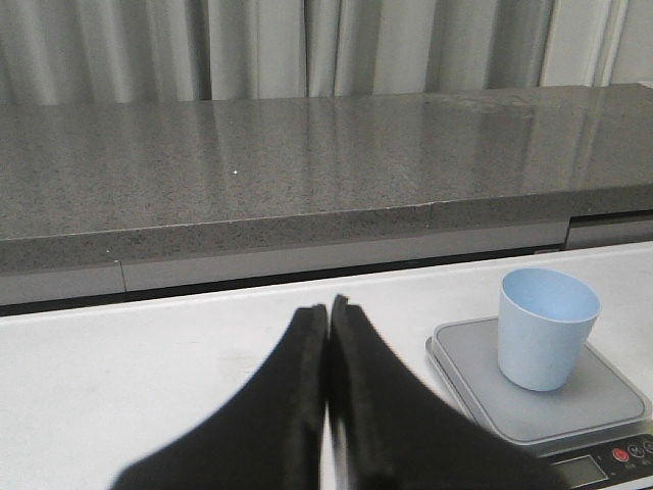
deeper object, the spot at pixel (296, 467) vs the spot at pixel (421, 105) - the spot at pixel (421, 105)
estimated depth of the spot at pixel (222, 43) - 108.6 cm
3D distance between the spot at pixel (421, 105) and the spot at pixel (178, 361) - 78.8 cm
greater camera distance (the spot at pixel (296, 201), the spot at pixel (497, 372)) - the spot at pixel (296, 201)
